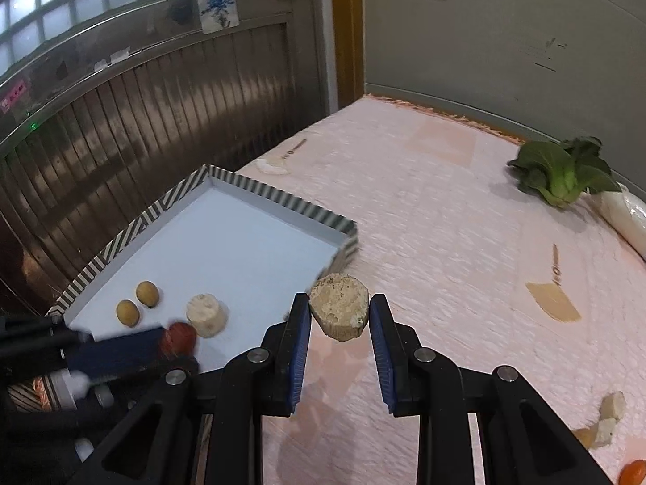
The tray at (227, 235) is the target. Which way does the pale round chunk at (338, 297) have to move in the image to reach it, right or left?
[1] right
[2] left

2

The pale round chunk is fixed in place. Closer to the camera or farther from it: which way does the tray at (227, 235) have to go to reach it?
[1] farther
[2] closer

2

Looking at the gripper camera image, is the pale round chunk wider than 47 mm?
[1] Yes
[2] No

2

